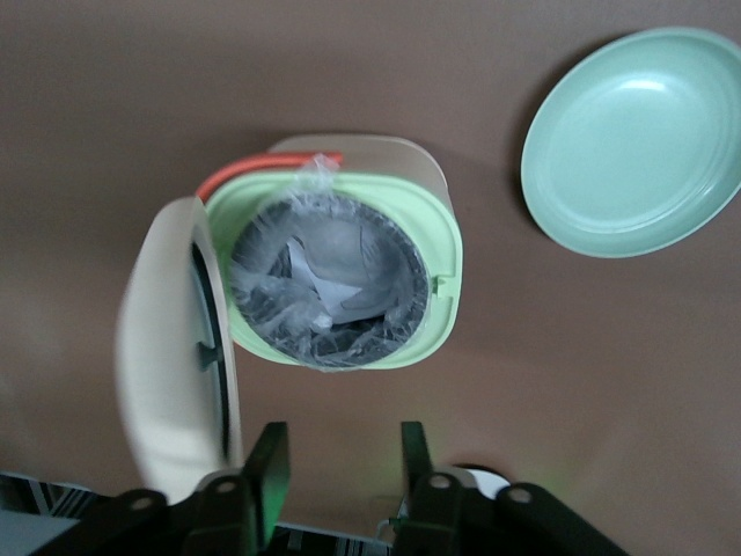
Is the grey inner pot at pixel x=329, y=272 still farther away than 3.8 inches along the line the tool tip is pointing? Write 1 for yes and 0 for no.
1
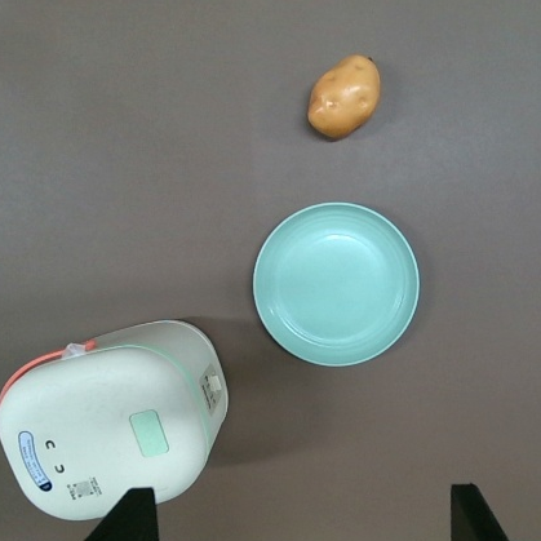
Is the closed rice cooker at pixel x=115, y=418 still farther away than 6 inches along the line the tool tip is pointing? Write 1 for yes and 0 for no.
1
